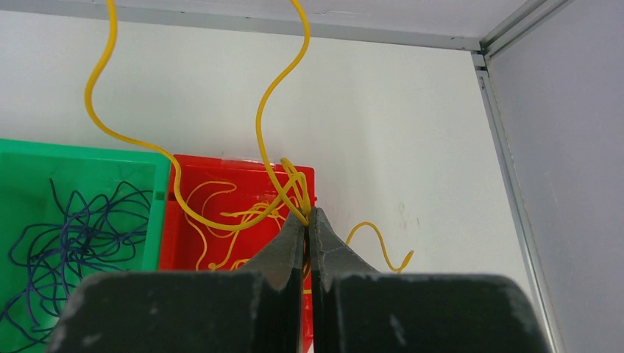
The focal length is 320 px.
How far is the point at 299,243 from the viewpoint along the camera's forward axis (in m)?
0.099

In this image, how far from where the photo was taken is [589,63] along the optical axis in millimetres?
405

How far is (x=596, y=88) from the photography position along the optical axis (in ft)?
1.313

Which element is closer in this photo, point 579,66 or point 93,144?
point 93,144

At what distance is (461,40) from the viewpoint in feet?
1.672

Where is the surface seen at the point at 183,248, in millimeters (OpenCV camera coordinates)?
(-114, 63, 285)

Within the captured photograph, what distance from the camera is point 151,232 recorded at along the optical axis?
0.237m

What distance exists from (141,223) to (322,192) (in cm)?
18.7

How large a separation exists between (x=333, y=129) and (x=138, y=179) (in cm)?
22.1

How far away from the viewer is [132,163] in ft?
0.814

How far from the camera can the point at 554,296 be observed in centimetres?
45.3

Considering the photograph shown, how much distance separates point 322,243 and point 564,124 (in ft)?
1.628

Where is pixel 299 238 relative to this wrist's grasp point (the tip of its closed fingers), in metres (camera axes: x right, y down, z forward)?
(-0.002, 0.003, -0.046)

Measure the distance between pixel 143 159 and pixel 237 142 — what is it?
0.394ft

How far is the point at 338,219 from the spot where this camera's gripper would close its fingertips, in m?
0.218

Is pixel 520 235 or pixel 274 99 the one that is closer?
pixel 274 99

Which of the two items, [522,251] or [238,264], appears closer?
[238,264]

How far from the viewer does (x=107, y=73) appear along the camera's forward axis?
33.5 centimetres

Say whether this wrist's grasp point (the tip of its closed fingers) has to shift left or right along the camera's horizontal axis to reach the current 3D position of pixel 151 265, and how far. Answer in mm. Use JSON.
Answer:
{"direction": "left", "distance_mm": 114}

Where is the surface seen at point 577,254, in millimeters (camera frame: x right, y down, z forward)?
(367, 105, 433)

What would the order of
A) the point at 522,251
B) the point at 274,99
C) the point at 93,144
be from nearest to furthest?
the point at 93,144 < the point at 274,99 < the point at 522,251

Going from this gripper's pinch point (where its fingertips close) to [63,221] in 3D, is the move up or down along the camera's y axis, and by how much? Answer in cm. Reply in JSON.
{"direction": "down", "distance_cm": 2.2}

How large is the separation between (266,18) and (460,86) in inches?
11.58

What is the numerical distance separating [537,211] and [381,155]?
0.281m

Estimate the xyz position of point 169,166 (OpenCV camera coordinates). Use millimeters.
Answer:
(-112, -9, 251)

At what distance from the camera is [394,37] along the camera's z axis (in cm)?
46.5

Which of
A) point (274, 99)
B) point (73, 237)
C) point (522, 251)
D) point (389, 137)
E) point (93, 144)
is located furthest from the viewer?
point (522, 251)
